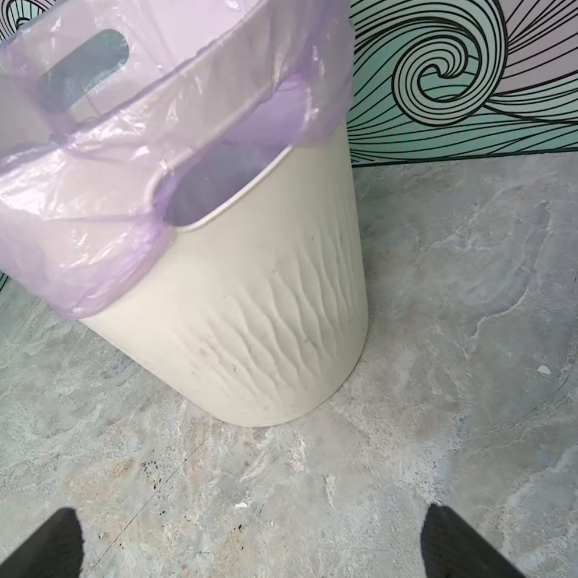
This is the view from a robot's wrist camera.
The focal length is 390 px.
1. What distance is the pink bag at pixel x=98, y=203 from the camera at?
It's about 6.0 inches away.
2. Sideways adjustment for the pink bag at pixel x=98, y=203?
2.2 inches left.
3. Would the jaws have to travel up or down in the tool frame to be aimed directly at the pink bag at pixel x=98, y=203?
You'd move up.
